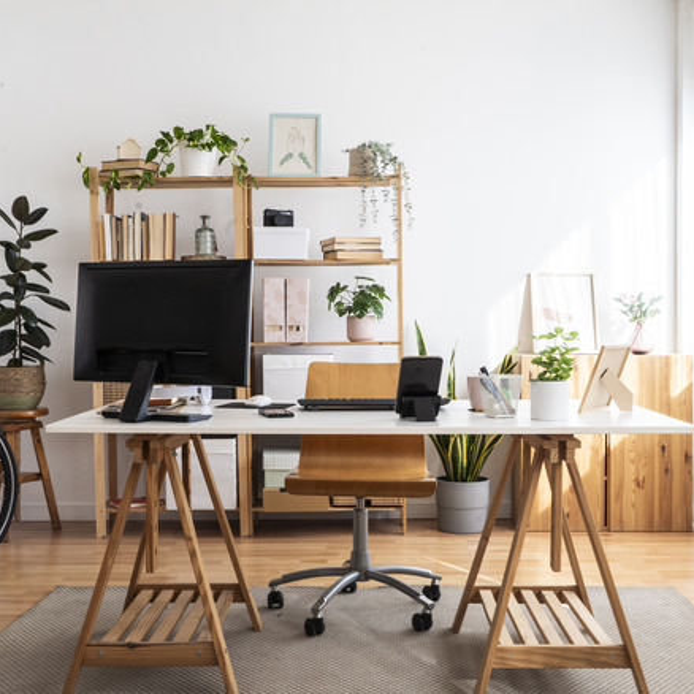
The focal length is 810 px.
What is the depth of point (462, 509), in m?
3.922
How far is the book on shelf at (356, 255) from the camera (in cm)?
390.2
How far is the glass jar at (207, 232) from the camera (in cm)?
394.9
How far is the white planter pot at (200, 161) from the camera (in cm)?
394.5
